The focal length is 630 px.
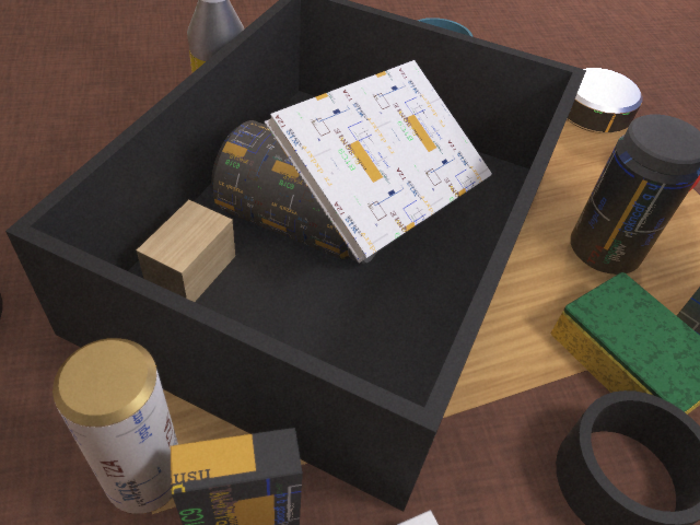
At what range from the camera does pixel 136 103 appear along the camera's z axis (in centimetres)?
69.9

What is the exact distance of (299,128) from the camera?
0.470 meters

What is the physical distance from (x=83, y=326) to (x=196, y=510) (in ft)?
0.569

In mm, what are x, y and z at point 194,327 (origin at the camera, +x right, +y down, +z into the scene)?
(-94, 39, 381)

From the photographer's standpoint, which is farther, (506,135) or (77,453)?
(506,135)

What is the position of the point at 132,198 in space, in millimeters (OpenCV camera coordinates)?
(-175, -52, 506)

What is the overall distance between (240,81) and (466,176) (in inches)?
9.07

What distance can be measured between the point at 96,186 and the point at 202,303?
0.128m

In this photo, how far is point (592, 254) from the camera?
0.573 m

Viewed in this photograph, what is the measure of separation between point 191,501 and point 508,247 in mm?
255

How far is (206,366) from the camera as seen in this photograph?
0.412m

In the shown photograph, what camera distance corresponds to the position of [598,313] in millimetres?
505

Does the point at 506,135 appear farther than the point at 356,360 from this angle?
Yes

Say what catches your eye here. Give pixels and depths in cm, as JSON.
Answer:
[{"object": "sponge", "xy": [640, 345], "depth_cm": 48.8}, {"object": "box", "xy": [238, 480], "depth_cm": 34.3}, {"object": "jar", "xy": [638, 193], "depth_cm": 51.1}, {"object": "can", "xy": [605, 102], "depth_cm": 70.5}]

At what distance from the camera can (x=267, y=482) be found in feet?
1.150

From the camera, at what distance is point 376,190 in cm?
48.9

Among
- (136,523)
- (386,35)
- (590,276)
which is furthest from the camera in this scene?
(386,35)

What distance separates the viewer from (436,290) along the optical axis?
55.4 centimetres
